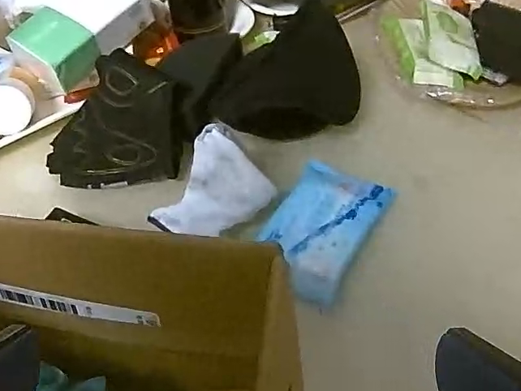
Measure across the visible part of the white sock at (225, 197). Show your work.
Real size ≈ 6.2 cm
Opposite edges: (188, 175), (255, 216)
Size in the image = √((255 − 188)² + (216 − 175)²) = 79 px
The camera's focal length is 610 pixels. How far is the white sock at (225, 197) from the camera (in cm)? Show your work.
Distance = focal length × real size / size in the image = 610 × 6.2 / 79 = 47.9 cm
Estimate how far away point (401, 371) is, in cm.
39.5
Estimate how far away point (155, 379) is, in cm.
36.9
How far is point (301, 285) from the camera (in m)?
0.44
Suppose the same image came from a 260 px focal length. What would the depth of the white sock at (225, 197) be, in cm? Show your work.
Distance = focal length × real size / size in the image = 260 × 6.2 / 79 = 20.4 cm
